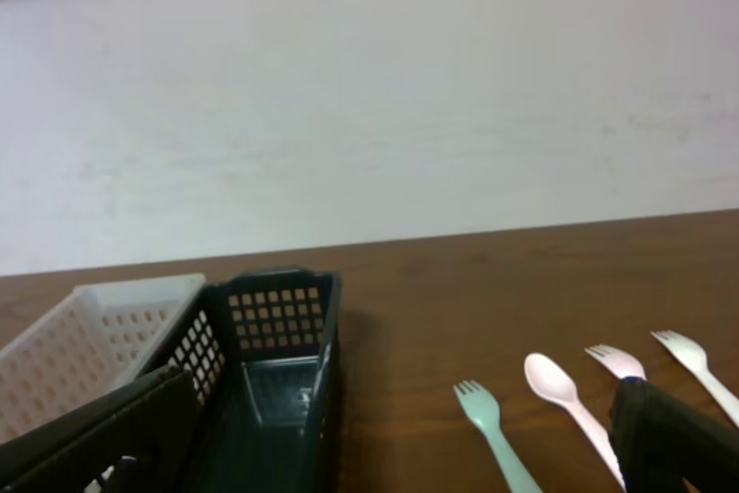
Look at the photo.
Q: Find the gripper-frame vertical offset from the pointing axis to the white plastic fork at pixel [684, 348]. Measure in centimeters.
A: 16.0 centimeters down
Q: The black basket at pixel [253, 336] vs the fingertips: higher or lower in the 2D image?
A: higher
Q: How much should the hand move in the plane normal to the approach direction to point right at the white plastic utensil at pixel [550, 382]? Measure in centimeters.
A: 12.0 centimeters right, 17.8 centimeters down
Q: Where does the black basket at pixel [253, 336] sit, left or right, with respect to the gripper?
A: left
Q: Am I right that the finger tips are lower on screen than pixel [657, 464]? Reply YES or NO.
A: NO
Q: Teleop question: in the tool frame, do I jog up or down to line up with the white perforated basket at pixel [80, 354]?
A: down
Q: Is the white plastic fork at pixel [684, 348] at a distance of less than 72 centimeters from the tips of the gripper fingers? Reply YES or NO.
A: YES
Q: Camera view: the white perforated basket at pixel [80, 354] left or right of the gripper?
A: left
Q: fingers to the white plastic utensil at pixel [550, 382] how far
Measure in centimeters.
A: 29.9 centimeters
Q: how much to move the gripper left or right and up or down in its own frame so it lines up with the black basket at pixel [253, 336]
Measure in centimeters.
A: 13.4 centimeters left, 17.2 centimeters down
